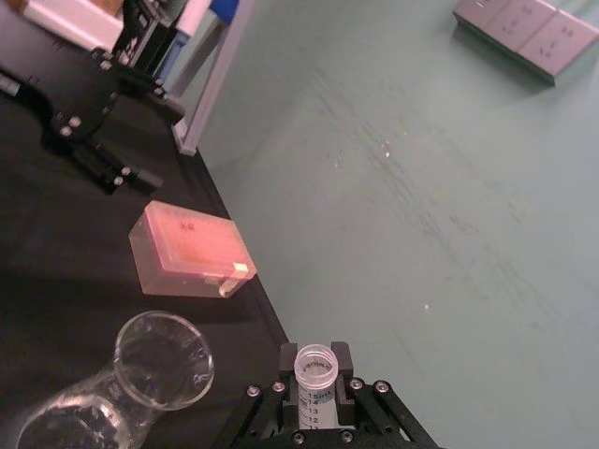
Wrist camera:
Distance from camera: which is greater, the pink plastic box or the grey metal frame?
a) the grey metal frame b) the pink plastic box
a)
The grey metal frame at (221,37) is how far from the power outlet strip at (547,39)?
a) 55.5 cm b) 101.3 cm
a)
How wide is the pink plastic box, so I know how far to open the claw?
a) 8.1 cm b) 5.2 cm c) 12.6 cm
c)
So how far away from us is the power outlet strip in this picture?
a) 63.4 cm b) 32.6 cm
a)
